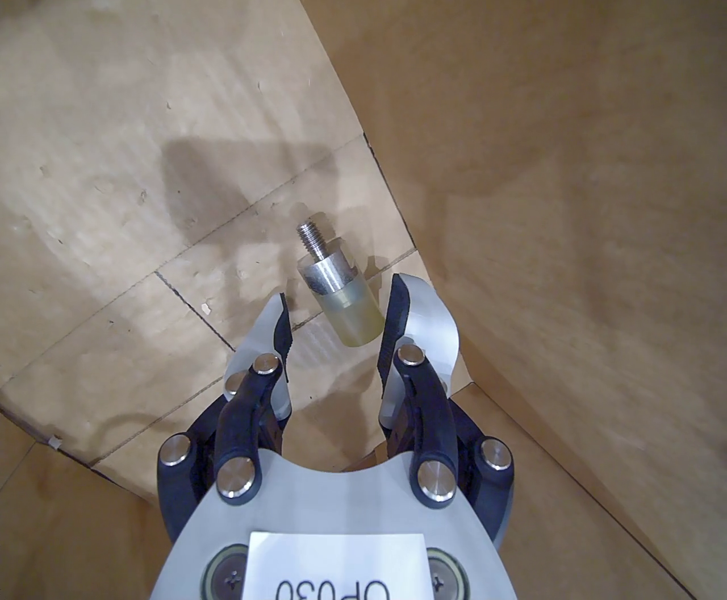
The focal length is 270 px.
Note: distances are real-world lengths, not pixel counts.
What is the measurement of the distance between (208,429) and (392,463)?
51 millimetres

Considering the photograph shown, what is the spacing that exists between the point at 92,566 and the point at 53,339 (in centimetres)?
11.6

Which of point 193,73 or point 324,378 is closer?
point 193,73

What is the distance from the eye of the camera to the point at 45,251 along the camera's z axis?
0.103 meters

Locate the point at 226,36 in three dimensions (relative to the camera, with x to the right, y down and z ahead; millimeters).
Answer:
(-42, -98, 94)

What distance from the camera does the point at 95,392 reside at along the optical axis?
0.129 metres

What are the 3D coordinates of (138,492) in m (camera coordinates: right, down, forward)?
(-0.118, 0.113, 0.155)

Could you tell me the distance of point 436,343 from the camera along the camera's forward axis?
9.3cm

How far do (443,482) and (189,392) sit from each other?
13.2cm

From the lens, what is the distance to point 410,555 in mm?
48

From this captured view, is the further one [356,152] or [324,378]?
[324,378]

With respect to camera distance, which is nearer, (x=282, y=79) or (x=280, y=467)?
(x=280, y=467)

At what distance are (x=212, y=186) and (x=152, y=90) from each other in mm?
38

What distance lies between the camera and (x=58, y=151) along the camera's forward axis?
93 millimetres

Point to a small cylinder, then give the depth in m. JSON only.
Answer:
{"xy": [341, 301], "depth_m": 0.119}

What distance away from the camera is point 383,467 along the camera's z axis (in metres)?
0.063

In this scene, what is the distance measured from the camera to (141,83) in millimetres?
94

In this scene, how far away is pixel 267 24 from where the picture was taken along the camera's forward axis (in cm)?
9.6
